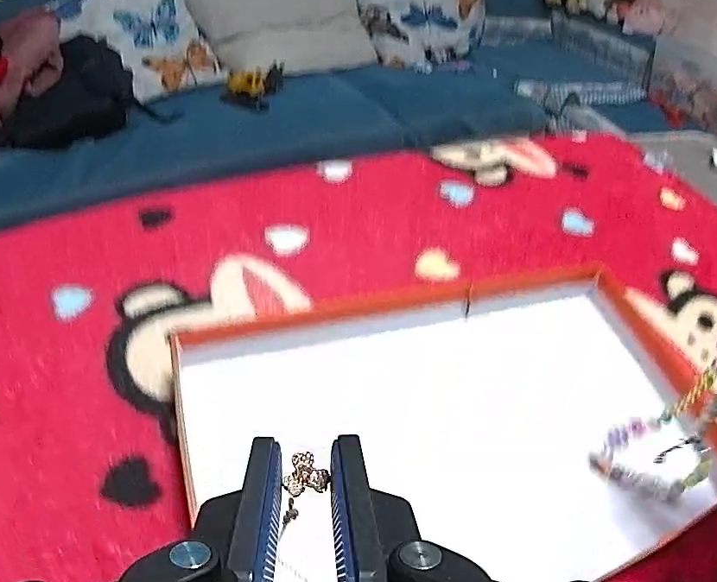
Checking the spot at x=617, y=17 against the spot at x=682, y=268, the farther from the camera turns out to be the spot at x=617, y=17.
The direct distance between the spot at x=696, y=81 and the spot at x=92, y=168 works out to 198 cm.
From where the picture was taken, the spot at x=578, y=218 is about 47 cm away.
